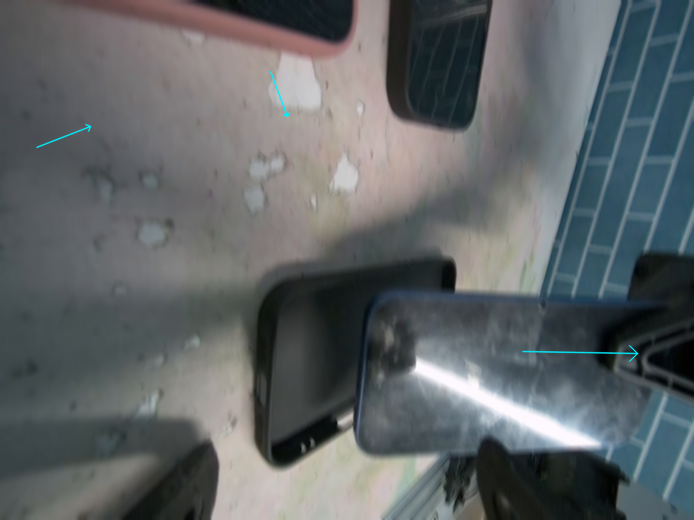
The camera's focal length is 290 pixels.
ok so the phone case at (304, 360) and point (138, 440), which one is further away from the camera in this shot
The phone case at (304, 360) is farther.
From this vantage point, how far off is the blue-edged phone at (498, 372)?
It's roughly 12.9 cm from the lens.
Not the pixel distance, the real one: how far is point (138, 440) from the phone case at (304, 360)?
5.8 cm
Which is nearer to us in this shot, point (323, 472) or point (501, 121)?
Looks like point (323, 472).
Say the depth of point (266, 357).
About 10.2 cm from the camera.
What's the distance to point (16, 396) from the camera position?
Maybe 6.1 cm.
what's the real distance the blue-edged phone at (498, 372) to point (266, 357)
Around 10.3 cm, point to point.
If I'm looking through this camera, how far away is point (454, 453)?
Looks like 13.3 cm.
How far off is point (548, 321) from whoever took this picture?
The camera is 13.0 cm from point (548, 321).
